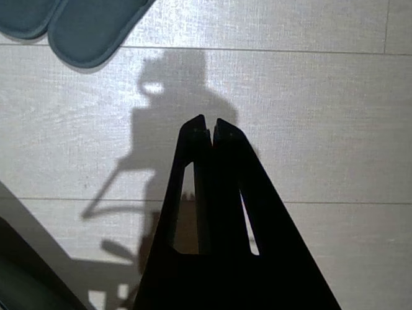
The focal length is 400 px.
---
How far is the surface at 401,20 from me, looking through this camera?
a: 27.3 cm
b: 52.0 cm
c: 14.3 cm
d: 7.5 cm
b
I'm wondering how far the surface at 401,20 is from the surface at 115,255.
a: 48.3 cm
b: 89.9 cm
a
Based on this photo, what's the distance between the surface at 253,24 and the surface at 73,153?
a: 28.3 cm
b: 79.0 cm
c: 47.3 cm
a
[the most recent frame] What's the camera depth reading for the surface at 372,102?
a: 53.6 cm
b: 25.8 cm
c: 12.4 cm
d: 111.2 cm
a
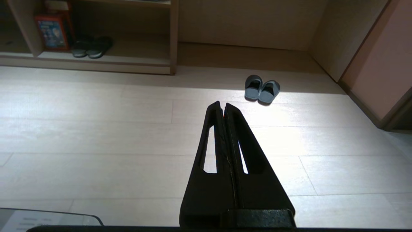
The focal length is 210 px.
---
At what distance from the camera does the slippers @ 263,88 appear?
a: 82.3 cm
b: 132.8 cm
b
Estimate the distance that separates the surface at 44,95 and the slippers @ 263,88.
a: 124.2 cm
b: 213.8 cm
a
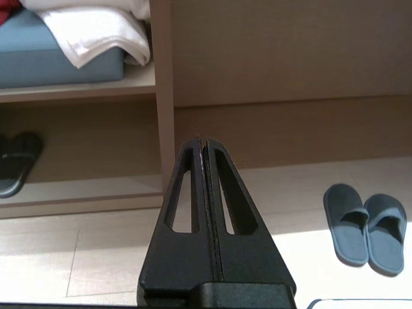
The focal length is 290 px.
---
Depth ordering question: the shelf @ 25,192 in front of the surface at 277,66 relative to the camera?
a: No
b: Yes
b
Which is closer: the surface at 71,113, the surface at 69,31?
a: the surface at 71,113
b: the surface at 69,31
b
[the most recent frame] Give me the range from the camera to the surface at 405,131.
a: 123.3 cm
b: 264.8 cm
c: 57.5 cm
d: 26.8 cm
a
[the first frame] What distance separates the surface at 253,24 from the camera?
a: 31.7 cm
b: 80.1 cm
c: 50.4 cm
c
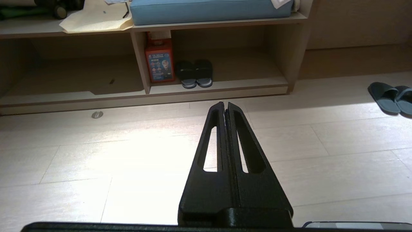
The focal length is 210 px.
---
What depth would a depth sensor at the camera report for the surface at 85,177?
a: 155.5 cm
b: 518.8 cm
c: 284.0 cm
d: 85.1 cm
d
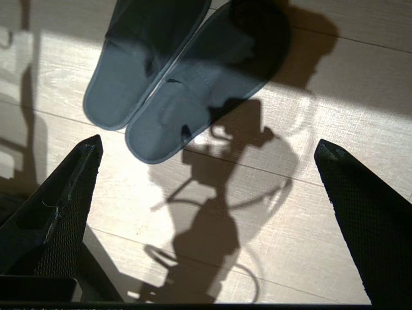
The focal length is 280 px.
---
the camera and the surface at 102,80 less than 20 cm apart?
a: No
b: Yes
a
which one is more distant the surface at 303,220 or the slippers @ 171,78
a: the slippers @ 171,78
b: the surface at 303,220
b
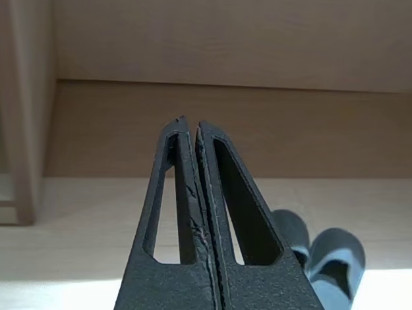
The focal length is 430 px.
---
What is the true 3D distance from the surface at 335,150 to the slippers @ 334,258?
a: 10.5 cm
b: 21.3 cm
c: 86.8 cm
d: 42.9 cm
d
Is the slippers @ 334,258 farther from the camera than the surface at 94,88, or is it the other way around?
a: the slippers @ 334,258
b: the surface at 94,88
b
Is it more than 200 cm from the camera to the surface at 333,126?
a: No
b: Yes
a
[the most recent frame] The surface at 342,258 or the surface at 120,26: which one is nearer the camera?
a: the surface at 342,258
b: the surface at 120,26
a
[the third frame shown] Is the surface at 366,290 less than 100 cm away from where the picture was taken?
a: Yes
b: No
a
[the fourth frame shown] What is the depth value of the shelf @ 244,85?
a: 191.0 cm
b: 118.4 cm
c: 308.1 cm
b
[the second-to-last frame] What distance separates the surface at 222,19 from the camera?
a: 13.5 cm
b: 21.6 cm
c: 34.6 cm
c
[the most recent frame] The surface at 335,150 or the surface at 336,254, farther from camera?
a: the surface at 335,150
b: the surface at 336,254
a
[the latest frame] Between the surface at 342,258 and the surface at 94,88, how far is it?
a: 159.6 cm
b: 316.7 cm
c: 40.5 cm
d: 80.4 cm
d
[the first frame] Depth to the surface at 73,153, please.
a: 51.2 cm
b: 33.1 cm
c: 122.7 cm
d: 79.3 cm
a
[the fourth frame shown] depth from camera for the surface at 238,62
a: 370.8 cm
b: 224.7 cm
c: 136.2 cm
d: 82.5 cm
c
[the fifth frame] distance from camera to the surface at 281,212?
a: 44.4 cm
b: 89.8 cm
a
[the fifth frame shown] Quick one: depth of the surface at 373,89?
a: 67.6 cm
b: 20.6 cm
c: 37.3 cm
c
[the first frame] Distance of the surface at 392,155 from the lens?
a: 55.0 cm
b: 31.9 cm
a
